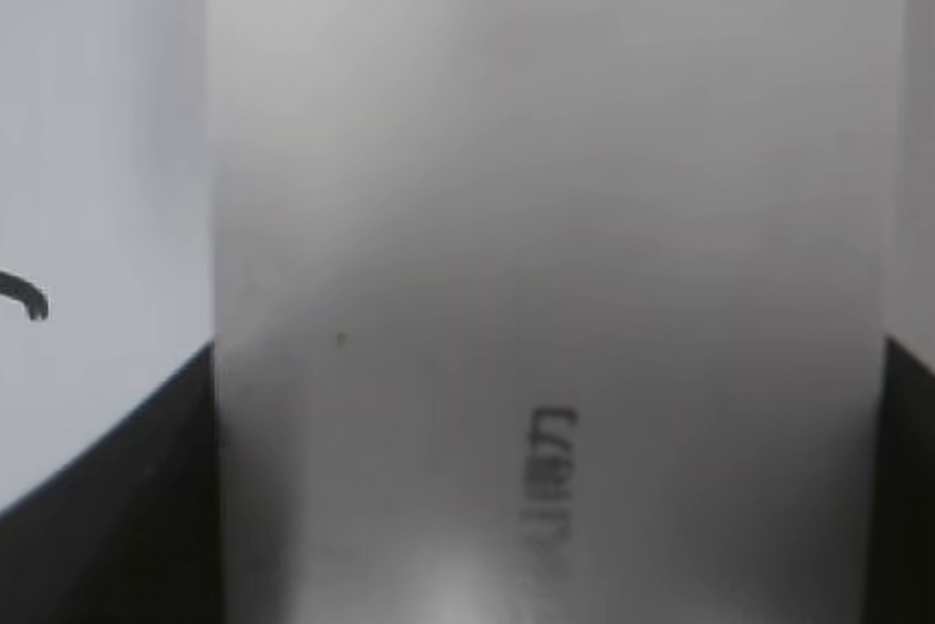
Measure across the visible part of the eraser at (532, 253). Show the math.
True span ≈ 6.0 cm
Edge pixels: (215, 253), (881, 253)
Span in pixels = 881 - 215 = 666 px
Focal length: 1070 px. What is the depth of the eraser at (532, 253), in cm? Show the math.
Distance from the camera = focal length × true span / span in pixels = 1070 × 6.0 / 666 = 9.6 cm
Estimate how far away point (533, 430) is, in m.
0.099
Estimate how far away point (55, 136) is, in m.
0.157
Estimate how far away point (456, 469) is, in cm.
9.9
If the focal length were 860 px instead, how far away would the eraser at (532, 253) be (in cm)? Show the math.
Distance from the camera = focal length × true span / span in pixels = 860 × 6.0 / 666 = 7.7 cm
